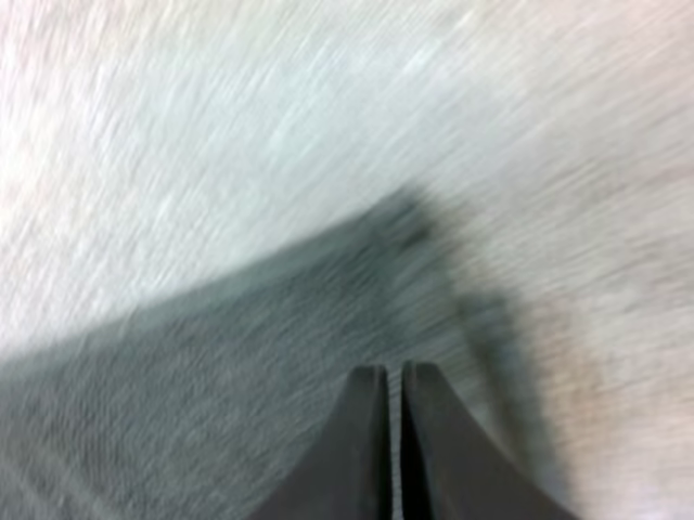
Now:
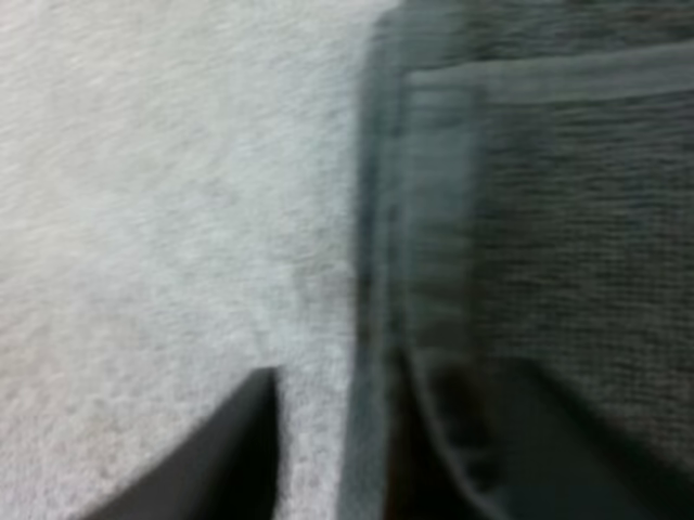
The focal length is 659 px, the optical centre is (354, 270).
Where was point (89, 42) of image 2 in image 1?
out of view
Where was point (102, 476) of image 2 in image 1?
out of view
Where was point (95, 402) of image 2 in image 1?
out of view
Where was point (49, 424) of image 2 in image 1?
out of view
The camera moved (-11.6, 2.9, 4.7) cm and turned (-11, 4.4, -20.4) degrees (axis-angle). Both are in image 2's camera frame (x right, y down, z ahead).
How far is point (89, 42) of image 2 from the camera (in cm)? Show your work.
Same point in image 1: out of view, so can't triangulate
Depth ≈ 19.0 cm
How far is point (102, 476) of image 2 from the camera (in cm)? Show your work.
Same point in image 1: out of view, so can't triangulate
Depth ≈ 21.0 cm
